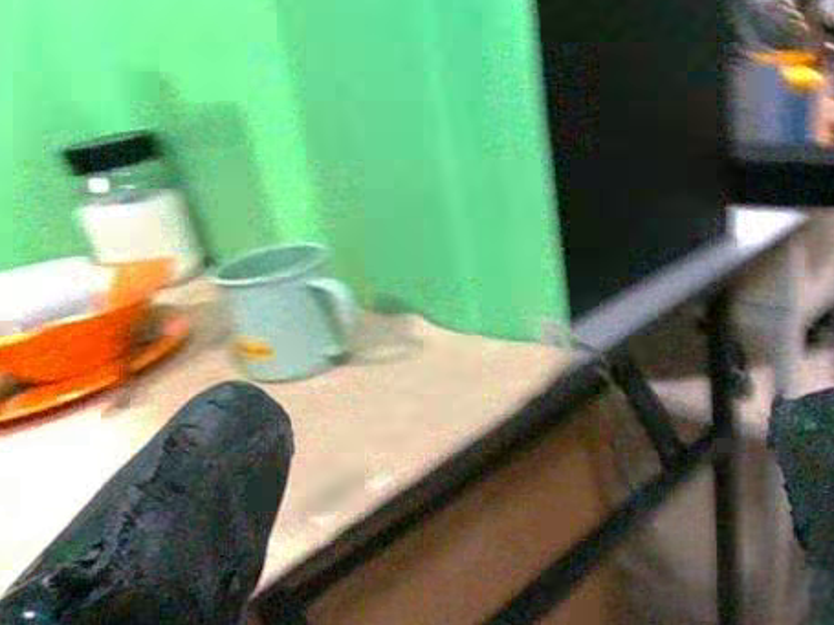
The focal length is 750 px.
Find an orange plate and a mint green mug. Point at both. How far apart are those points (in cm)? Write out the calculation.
Orange plate: pixel (35, 400), depth ≈ 55.9 cm
Mint green mug: pixel (292, 314), depth ≈ 51.0 cm
Difference across the image ≈ 21.6 cm
Depth difference = 55.9 - 51.0 = 4.9 cm
Straight-line distance = √(difference across the image² + depth difference²) = √(21.6² + 4.9²) = 22.1 cm
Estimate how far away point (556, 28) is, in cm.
44.4
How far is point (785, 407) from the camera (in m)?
0.104
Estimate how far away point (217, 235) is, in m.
0.790
